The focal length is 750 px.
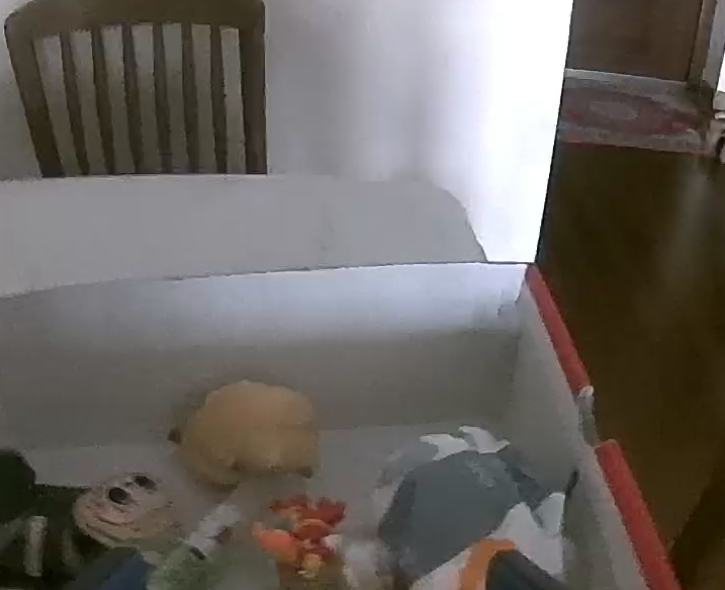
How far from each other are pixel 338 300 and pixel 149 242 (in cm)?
25.3

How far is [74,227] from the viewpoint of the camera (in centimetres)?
57.2

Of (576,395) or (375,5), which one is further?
(375,5)

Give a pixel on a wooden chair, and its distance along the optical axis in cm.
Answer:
(144,76), 121.5 cm

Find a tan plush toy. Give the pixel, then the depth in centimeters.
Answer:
(250,430), 33.5 centimeters

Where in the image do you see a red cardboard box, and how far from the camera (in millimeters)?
[235,314], 353 millimeters

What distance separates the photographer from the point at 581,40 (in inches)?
109.82

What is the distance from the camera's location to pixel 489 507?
0.252 m

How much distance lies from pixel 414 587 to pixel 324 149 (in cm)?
115.8

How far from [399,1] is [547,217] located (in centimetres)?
101.1

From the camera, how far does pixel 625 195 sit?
2.164 m

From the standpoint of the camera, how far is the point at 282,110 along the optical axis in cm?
129.5

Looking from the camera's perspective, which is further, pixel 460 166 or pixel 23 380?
pixel 460 166

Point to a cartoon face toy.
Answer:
(123, 501)

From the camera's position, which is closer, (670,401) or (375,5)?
(375,5)

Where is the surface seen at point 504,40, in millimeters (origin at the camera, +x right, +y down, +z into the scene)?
(243, -438, 1225)

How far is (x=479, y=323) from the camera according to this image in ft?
1.215

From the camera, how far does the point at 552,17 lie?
3.936 feet

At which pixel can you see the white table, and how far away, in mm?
(32,223), 578 mm

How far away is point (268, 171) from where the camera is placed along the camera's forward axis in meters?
1.259

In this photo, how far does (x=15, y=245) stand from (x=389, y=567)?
1.398ft

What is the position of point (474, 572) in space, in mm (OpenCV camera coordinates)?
(39, 93, 240)
